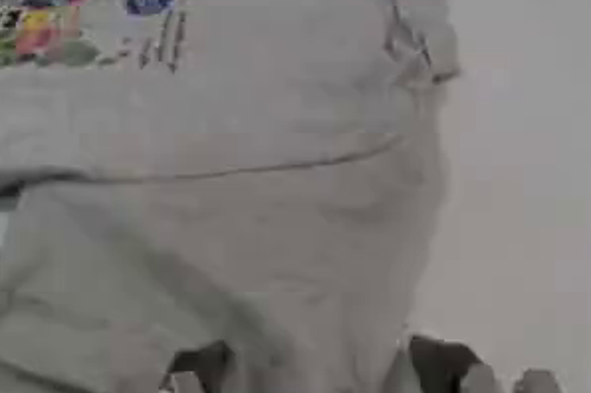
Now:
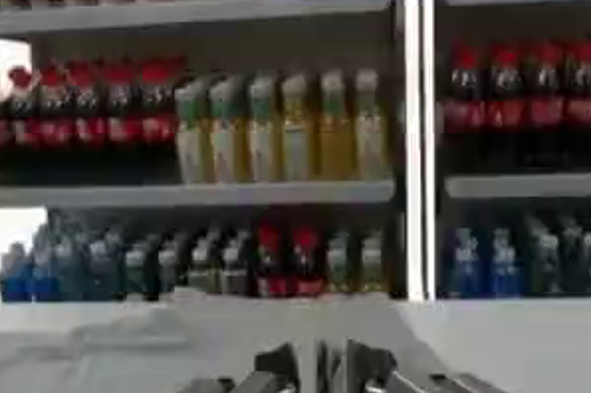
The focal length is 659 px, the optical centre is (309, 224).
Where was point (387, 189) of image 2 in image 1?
out of view
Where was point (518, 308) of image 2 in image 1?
out of view
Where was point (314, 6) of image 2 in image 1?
out of view
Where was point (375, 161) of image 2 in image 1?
out of view
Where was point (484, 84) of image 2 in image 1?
out of view
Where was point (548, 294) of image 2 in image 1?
out of view
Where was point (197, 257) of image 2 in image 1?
out of view
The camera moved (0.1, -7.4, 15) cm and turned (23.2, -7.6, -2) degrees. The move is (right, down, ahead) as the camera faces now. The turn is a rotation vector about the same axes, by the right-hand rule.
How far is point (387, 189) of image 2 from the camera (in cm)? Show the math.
Same point in image 1: out of view, so can't triangulate
Depth ≈ 126.8 cm
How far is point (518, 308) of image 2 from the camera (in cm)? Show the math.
Same point in image 1: out of view, so can't triangulate
Depth ≈ 51.9 cm
